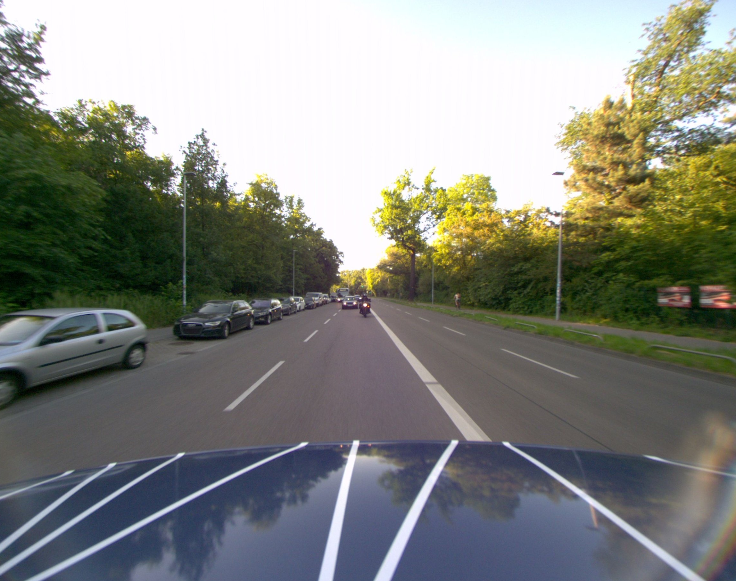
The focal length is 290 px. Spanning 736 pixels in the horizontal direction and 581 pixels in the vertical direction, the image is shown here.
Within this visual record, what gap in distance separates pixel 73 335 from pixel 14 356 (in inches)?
87.8

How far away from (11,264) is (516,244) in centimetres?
2548

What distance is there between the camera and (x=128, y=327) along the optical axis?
6482mm

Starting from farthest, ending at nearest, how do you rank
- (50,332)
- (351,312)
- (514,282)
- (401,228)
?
(401,228), (351,312), (514,282), (50,332)

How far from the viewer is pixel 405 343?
31.9ft

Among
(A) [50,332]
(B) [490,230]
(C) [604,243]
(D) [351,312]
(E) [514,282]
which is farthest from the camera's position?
(B) [490,230]

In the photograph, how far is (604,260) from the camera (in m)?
15.4

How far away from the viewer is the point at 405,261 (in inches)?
2661

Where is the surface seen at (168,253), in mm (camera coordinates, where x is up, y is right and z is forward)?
(2055, -11074, 15777)

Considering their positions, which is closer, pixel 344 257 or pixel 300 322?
pixel 300 322

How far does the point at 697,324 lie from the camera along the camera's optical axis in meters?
14.1

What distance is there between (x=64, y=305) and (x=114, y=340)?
7033 mm

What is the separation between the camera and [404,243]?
4536 cm

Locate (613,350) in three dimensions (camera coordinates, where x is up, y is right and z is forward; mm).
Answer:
(-1769, 7240, 8910)

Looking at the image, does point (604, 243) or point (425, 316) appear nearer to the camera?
point (604, 243)

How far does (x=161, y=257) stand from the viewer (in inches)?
610

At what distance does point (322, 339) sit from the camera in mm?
10970

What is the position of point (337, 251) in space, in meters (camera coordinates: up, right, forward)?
(9.26, -7.53, 70.09)

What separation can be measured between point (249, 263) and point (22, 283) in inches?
763

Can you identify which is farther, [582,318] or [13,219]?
[582,318]

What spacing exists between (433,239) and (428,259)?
4082mm

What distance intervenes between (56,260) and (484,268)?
27496 mm

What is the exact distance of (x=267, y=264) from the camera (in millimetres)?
31384
